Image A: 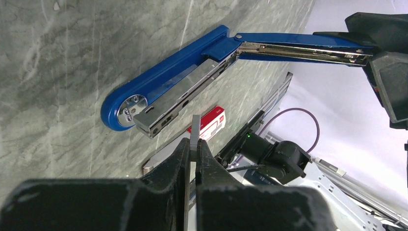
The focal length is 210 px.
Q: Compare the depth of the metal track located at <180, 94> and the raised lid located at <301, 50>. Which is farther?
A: The raised lid.
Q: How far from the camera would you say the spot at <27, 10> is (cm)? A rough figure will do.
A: 9 cm.
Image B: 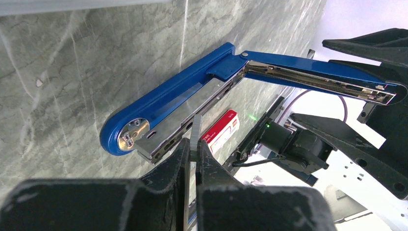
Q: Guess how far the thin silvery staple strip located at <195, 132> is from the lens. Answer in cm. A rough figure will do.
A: 14 cm.
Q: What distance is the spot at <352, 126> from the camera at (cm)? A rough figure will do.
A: 68 cm.
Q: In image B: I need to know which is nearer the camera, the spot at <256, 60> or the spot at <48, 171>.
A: The spot at <48, 171>.
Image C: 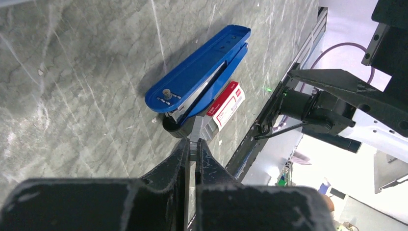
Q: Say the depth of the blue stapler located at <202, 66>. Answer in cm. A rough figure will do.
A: 22 cm.
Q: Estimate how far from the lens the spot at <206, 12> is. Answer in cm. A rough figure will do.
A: 23 cm.
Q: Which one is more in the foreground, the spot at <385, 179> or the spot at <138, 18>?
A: The spot at <138, 18>.
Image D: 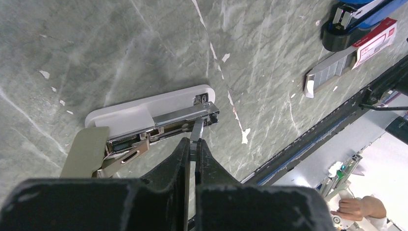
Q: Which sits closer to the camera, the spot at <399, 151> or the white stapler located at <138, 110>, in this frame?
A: The white stapler located at <138, 110>.
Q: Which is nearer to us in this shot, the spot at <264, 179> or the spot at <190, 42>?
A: The spot at <190, 42>.
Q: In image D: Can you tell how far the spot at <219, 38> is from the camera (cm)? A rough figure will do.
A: 17 cm.
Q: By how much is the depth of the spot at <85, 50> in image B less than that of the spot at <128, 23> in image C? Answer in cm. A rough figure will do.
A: 6 cm.
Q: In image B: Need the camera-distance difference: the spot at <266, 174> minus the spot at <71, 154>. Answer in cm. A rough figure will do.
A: 90 cm.
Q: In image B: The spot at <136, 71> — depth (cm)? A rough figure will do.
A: 14 cm.
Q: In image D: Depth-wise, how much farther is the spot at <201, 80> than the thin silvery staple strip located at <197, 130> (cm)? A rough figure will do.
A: 3 cm.
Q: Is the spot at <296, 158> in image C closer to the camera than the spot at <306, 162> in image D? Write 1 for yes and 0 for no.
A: 0
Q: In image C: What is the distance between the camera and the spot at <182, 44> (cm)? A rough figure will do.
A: 22 cm.
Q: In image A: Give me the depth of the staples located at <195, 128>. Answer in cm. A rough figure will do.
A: 15 cm.
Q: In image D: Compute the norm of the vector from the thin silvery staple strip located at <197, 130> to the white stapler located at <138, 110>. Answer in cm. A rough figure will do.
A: 5 cm.
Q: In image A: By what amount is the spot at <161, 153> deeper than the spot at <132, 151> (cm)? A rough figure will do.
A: 4 cm.
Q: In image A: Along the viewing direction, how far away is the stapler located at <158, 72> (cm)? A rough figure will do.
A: 17 cm.
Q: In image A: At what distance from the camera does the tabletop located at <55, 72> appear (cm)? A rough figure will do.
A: 12 cm.
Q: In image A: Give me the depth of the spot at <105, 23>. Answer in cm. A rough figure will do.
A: 12 cm.
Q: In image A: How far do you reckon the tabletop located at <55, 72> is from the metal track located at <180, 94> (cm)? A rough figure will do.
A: 8 cm.
